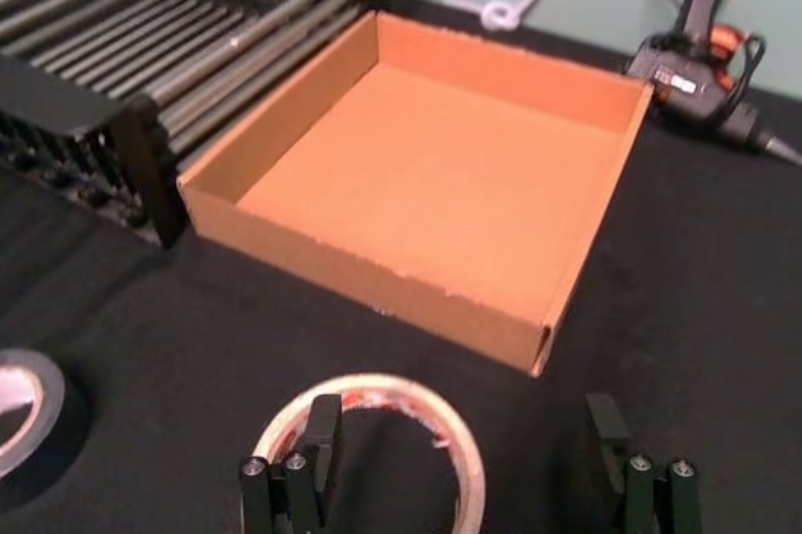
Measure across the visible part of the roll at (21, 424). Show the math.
Real size ~ 6.1 cm
Endpoints: (21, 349), (21, 504)
Size in the image = 504 - 349 = 155 px
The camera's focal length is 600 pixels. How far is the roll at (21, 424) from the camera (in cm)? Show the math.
Depth = focal length * real size / size in the image = 600 * 6.1 / 155 = 23.6 cm
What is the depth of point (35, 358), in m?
0.248
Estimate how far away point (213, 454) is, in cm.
24.5
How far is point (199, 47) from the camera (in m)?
0.450
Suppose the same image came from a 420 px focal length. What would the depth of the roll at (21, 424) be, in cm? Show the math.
Depth = focal length * real size / size in the image = 420 * 6.1 / 155 = 16.5 cm
